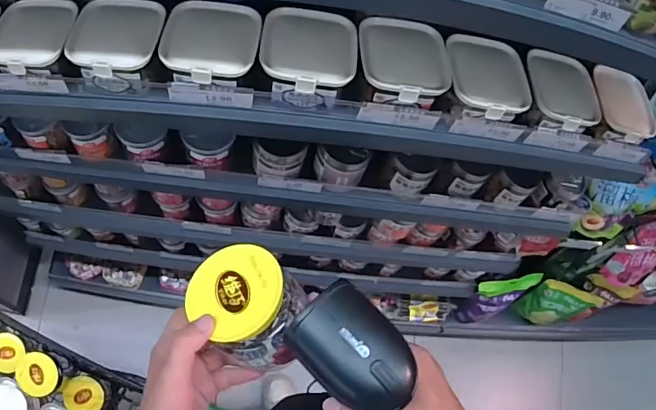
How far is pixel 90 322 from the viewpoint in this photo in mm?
1539

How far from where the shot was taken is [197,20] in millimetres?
555

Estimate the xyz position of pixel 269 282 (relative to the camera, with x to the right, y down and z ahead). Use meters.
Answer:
(-0.044, 0.059, 0.378)

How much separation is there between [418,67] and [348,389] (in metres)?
0.394

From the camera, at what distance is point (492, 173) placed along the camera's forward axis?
81.3 cm

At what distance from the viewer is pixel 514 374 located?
5.267ft

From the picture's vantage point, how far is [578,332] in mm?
1588

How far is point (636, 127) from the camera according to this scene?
632 mm

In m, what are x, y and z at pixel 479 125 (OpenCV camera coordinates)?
(0.198, -0.097, 0.616)

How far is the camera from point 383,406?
0.325m

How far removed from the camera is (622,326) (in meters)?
1.659

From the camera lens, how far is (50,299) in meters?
1.495

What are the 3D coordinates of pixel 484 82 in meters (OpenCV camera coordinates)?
(0.200, -0.146, 0.590)
